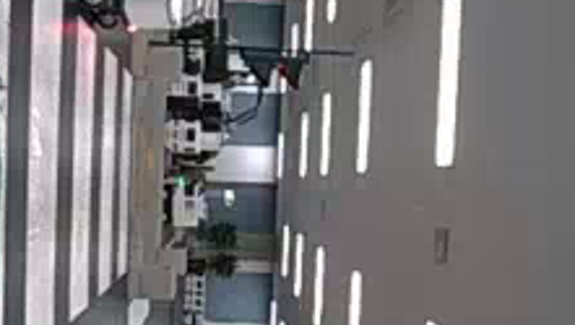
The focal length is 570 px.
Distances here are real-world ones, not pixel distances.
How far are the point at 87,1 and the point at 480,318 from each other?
3381 mm

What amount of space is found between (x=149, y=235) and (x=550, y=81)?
5.090 meters

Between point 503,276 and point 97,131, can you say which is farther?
point 97,131

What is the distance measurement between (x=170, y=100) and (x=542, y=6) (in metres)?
6.707

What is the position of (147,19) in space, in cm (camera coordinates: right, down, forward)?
(-107.7, -109.1, 427.5)

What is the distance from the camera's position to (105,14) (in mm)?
4275

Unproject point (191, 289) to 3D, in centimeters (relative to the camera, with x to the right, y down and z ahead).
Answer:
(-247.9, 328.0, 1413.9)

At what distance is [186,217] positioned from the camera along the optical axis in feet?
30.344

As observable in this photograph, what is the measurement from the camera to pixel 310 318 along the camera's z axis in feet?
30.611

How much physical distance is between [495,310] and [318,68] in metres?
6.965

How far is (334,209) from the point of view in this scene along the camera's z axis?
26.682 ft

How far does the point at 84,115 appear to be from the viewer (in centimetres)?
420.2

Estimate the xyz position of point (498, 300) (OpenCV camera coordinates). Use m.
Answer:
(1.183, 0.801, 3.437)

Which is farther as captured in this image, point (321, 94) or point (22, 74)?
point (321, 94)

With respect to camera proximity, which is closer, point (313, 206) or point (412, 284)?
point (412, 284)

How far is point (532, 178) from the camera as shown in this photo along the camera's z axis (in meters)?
3.191

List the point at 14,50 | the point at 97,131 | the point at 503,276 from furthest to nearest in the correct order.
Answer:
1. the point at 97,131
2. the point at 503,276
3. the point at 14,50

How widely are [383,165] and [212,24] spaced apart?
14.681 feet

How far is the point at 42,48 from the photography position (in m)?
3.193

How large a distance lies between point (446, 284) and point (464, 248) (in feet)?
1.234

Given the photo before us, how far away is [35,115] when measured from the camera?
10.060 ft

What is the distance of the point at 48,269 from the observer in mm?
3356

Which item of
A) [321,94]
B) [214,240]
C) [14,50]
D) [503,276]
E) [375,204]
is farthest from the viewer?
[214,240]
